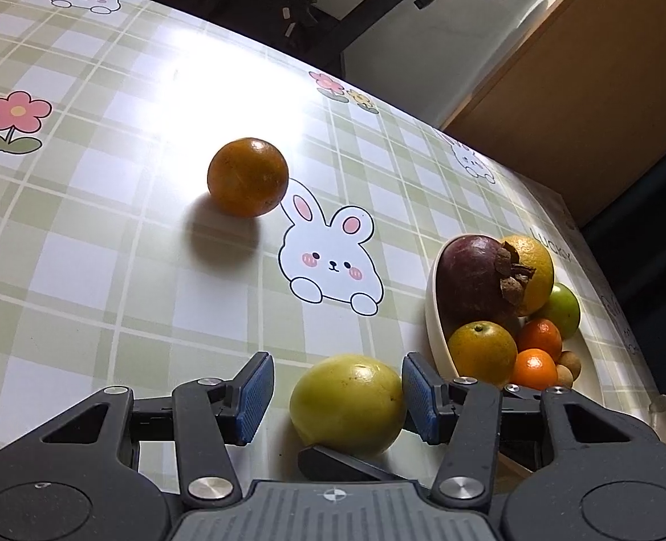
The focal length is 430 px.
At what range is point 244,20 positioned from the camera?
3.118 ft

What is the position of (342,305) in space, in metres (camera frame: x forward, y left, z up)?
(0.235, -0.005, -0.019)

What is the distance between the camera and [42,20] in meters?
0.228

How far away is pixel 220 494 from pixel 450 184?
395 millimetres

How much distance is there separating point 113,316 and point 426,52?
51.41 inches

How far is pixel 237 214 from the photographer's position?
0.219m

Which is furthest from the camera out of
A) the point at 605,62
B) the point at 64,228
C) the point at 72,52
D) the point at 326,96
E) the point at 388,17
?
the point at 388,17

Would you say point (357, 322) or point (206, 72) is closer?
point (357, 322)

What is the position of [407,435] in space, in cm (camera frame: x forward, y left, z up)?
(20.5, -3.8, -8.4)

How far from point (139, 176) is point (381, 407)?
0.167 meters

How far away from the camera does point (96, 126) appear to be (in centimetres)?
20.8

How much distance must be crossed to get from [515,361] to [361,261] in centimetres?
11.3

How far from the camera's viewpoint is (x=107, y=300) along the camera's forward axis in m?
0.161

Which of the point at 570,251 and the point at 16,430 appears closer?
the point at 16,430

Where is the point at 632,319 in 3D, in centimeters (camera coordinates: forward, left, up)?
(55.9, -47.9, -8.1)

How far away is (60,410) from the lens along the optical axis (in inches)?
4.95

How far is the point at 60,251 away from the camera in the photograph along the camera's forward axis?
0.159 meters

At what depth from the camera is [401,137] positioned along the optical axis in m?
0.416

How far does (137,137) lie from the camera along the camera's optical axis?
221mm

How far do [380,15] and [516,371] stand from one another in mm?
894

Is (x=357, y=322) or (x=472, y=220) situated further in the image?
(x=472, y=220)

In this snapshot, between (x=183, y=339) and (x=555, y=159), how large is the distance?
685 millimetres

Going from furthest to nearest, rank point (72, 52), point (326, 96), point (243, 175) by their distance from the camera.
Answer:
point (326, 96), point (72, 52), point (243, 175)
